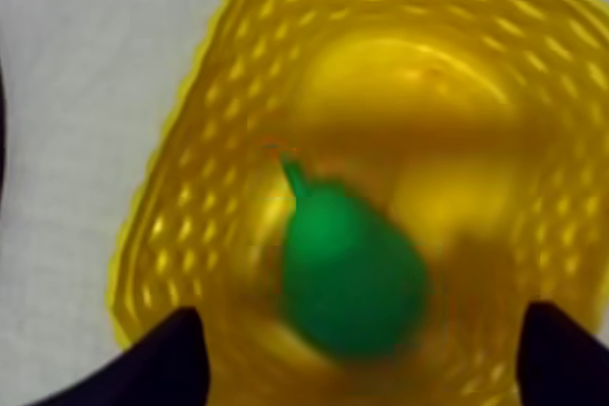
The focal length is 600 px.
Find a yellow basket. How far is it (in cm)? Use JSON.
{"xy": [414, 55], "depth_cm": 31.1}
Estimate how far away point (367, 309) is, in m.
0.271
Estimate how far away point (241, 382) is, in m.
0.233
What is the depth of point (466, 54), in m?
0.307
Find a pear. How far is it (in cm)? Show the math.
Position in the image: (353, 273)
Opposite edges: (354, 194), (354, 359)
Size in pixels = 359 − 194 = 165 px
True size ≈ 8.0 cm
Depth = focal length × true size ÷ size in pixels = 600 × 8.0 ÷ 165 = 29.1 cm
